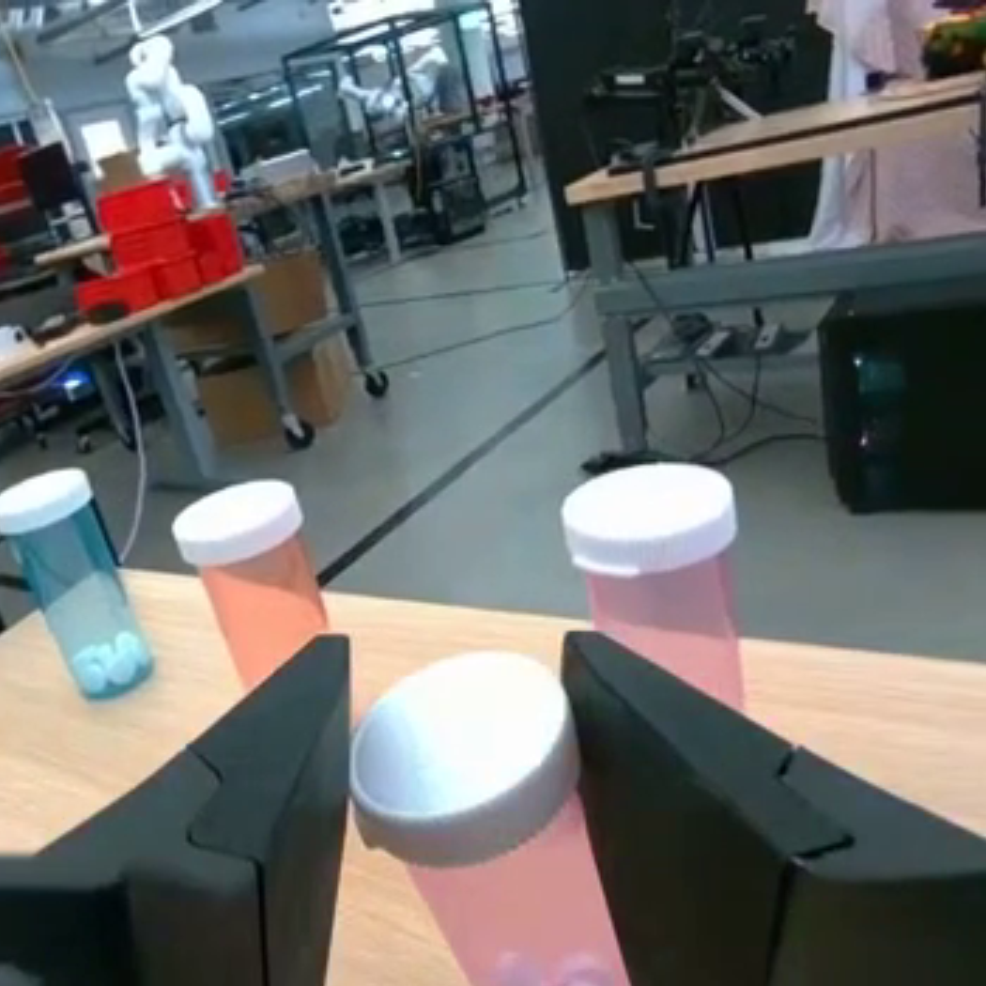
**Question:** Moving the blue bottle at (43, 516) toward the pink medicine bottle at (238, 531): is that a move to the left or to the right in this view?
**Answer:** Right

**Question:** Would a person carrying the white cap at (463, 764) over to the pink medicine bottle at (238, 531) have to move it toward the right or the left side of the photo?
**Answer:** Left

**Question:** Toward the pink medicine bottle at (238, 531), does the white cap at (463, 764) need to move up or down in the image?
**Answer:** Up

